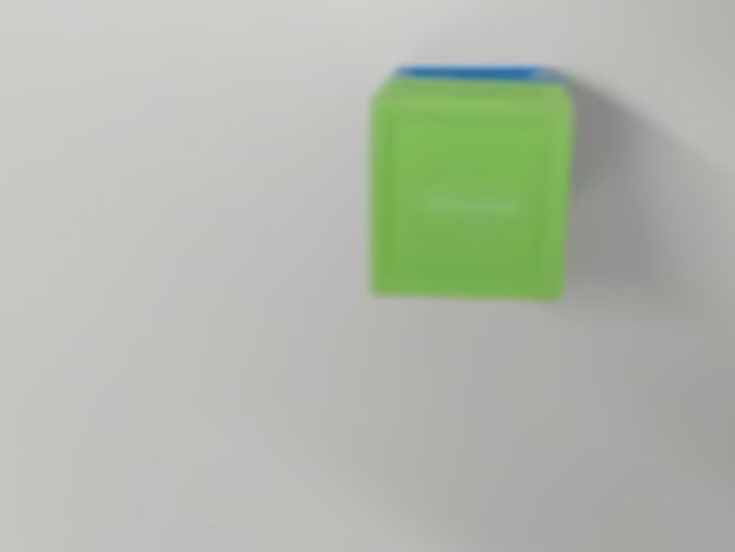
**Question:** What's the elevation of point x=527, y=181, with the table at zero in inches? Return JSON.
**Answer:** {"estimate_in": 4.2}

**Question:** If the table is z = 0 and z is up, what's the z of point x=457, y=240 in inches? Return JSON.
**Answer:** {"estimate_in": 4.3}

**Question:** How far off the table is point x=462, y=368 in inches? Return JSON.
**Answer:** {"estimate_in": 0.0}

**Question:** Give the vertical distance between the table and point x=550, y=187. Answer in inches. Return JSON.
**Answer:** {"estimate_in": 4.2}

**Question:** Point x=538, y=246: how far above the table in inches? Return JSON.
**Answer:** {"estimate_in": 4.2}

